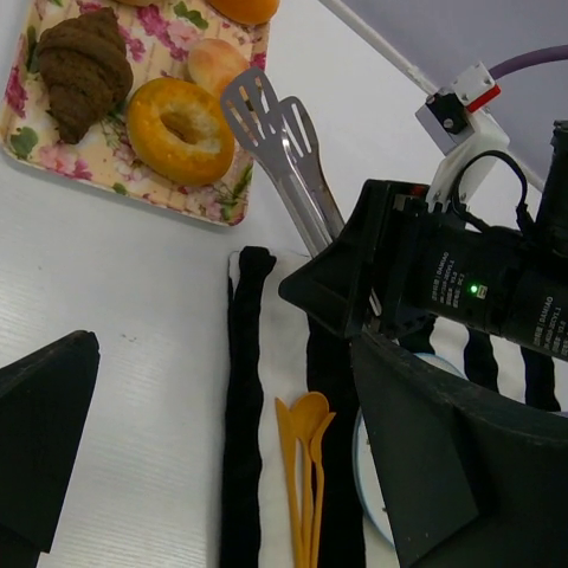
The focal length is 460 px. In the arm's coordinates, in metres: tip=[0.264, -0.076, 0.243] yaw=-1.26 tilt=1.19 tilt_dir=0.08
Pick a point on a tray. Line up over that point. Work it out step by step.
Tray: at (159, 32)
Spot straight below the gripper: (79, 375)
Offset right in the image ≈ 0.044 m
Offset up in the image ≈ 0.310 m
Image right, in the arm's axes = (cos(yaw), sin(yaw)) = (cos(-1.26), sin(-1.26)) = (0.306, -0.952)
Image up, in the arm's axes = (-sin(yaw), cos(yaw)) = (0.952, 0.306)
Move = offset right × image right + offset up × image up = 0.044 × (0.306, -0.952) + 0.310 × (0.952, 0.306) = (0.309, 0.053) m
Goal = tip + move = (0.264, -0.076) + (0.309, 0.053) = (0.573, -0.023) m
Length of the move = √(0.309² + 0.053²) = 0.314 m
Lined up already (within 0.02 m)? 0.314 ≥ 0.02, so no
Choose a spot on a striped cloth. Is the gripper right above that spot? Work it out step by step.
Striped cloth: at (284, 355)
Spot straight below the gripper: (79, 375)
Offset right in the image ≈ 0.182 m
Offset up in the image ≈ 0.023 m
Image right, in the arm's axes = (cos(yaw), sin(yaw)) = (cos(-1.26), sin(-1.26)) = (0.306, -0.952)
Image up, in the arm's axes = (-sin(yaw), cos(yaw)) = (0.952, 0.306)
Move = offset right × image right + offset up × image up = 0.182 × (0.306, -0.952) + 0.023 × (0.952, 0.306) = (0.078, -0.166) m
Goal = tip + move = (0.264, -0.076) + (0.078, -0.166) = (0.342, -0.242) m
Length of the move = √(0.078² + (-0.166)²) = 0.183 m
Lined up (within 0.02 m)? 0.183 ≥ 0.02, so no
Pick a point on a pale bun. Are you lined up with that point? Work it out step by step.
Pale bun: at (213, 64)
Spot straight below the gripper: (79, 375)
Offset right in the image ≈ 0.085 m
Offset up in the image ≈ 0.270 m
Image right, in the arm's axes = (cos(yaw), sin(yaw)) = (cos(-1.26), sin(-1.26)) = (0.306, -0.952)
Image up, in the arm's axes = (-sin(yaw), cos(yaw)) = (0.952, 0.306)
Move = offset right × image right + offset up × image up = 0.085 × (0.306, -0.952) + 0.270 × (0.952, 0.306) = (0.283, 0.002) m
Goal = tip + move = (0.264, -0.076) + (0.283, 0.002) = (0.547, -0.074) m
Length of the move = √(0.283² + 0.002²) = 0.283 m
Lined up (within 0.02 m)? 0.283 ≥ 0.02, so no
